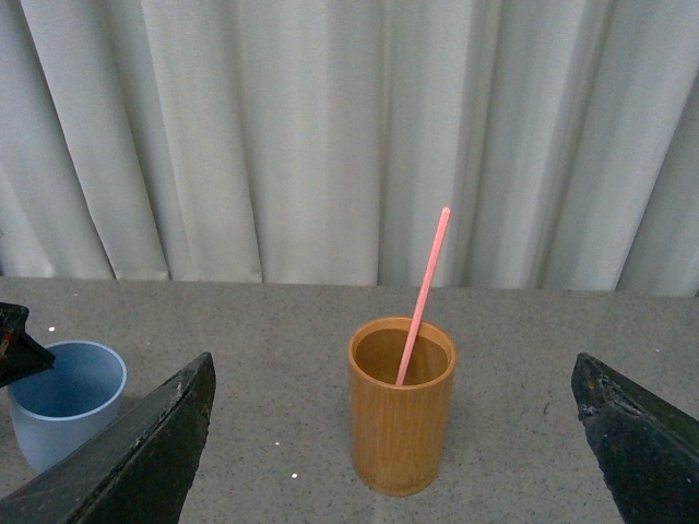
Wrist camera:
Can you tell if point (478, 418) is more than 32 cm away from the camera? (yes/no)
Yes

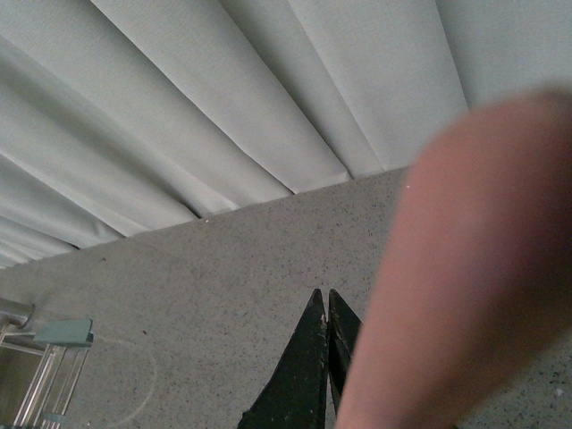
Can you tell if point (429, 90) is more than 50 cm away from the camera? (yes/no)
No

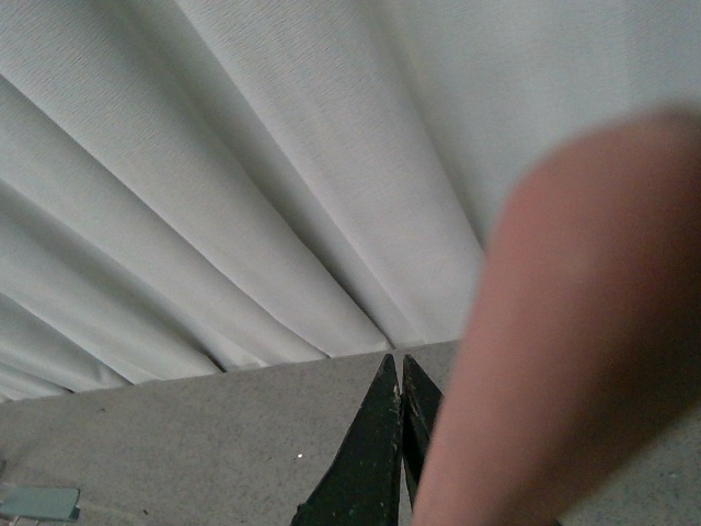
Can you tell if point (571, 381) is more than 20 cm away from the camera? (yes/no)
No

